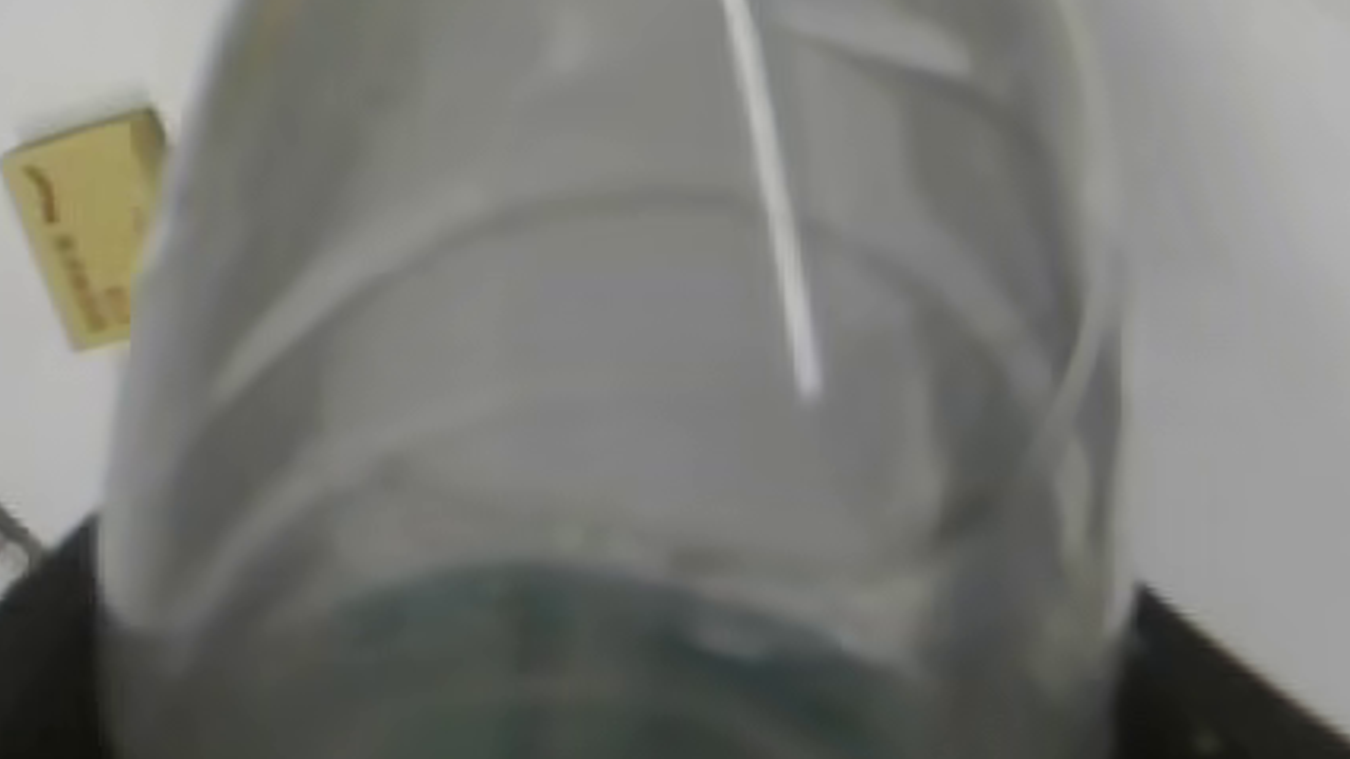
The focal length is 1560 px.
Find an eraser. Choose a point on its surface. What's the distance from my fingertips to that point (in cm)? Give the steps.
Where the fingertips would meet: pixel (572, 625), depth ~ 12.0 cm
Eraser: pixel (84, 227), depth ~ 23.8 cm
Ahead = object depth - fingertip depth = 23.8 - 12.0 = 11.8 cm
Right of the fingertips ~ -7.2 cm
Down from the fingertips ~ -2.6 cm
Total distance = sqrt(ahead**2 + right**2 + down**2) = sqrt(11.8**2 + (-7.2)**2 + (-2.6)**2) = 14.1 cm
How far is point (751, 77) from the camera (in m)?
0.25
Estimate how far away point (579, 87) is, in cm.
25.2
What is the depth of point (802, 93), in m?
0.25
